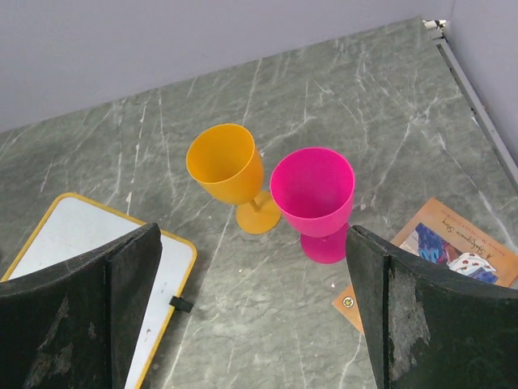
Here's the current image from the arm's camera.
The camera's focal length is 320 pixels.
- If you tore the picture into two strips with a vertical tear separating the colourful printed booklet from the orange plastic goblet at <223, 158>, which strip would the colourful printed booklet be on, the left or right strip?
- right
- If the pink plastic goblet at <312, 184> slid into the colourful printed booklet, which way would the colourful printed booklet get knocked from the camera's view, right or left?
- right
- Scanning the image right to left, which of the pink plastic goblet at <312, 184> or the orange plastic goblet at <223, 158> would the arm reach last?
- the orange plastic goblet
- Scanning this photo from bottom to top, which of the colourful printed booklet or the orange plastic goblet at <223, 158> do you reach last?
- the orange plastic goblet
